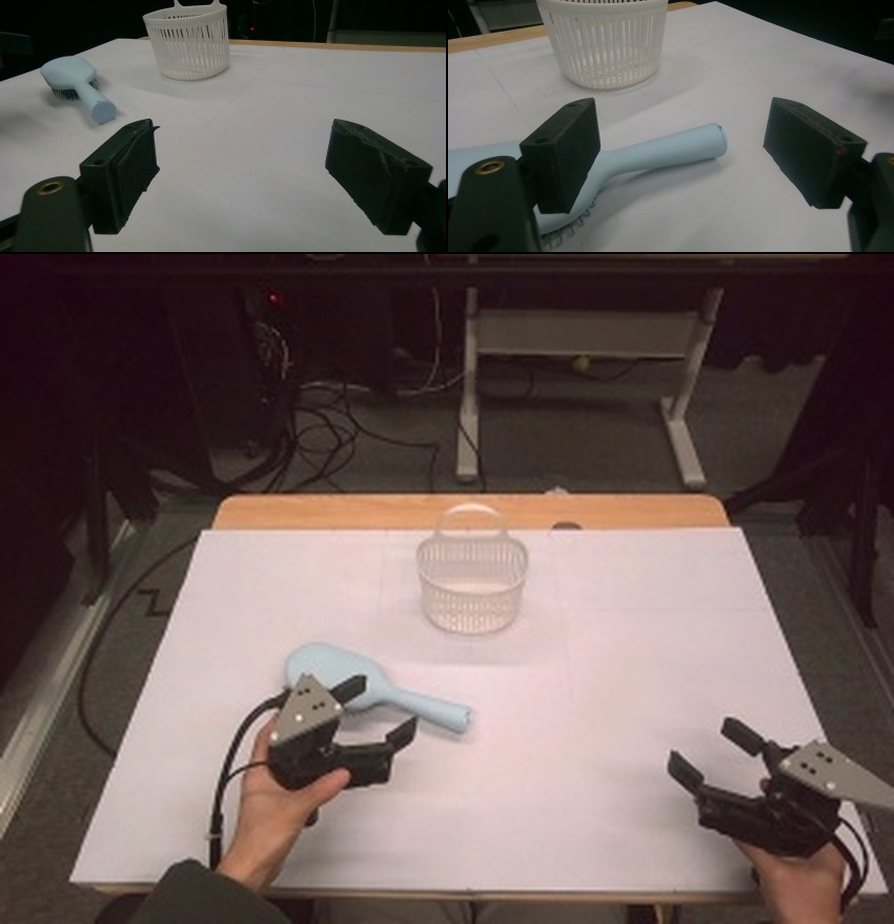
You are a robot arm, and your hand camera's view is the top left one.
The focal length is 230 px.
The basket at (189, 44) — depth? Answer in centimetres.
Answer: 32.2 centimetres
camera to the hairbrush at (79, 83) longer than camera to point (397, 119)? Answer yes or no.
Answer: yes
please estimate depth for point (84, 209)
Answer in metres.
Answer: 0.061 metres
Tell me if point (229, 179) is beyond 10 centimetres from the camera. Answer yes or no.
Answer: yes
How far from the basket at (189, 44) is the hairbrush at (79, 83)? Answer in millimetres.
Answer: 171 millimetres
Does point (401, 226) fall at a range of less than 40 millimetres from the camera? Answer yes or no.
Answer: no
